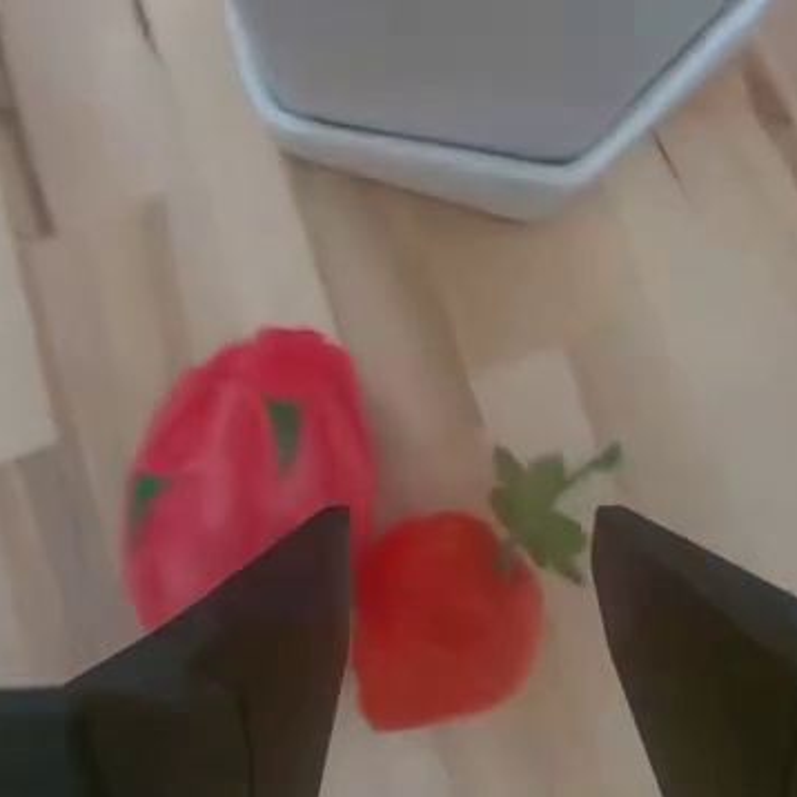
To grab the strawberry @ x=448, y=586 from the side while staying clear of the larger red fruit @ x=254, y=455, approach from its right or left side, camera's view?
right
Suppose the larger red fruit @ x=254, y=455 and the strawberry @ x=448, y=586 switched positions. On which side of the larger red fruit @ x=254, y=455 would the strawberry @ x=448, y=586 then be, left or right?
left
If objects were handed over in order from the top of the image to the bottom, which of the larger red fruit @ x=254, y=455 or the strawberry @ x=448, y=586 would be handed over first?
the larger red fruit
